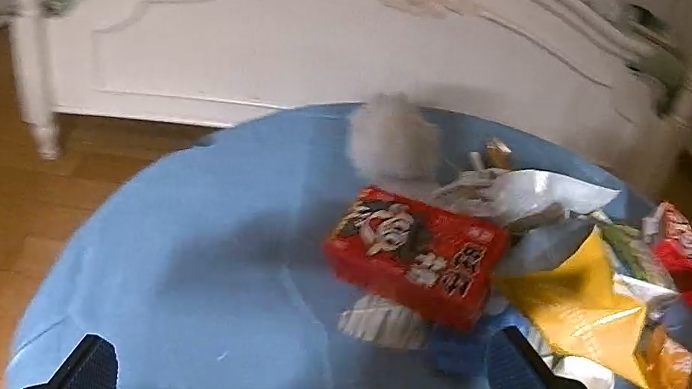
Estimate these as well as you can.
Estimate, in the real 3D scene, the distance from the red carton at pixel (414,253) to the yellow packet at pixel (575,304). About 8.5 centimeters.
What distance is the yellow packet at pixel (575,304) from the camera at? About 18.6 centimeters.
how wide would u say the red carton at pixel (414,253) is About 5.3 centimeters.
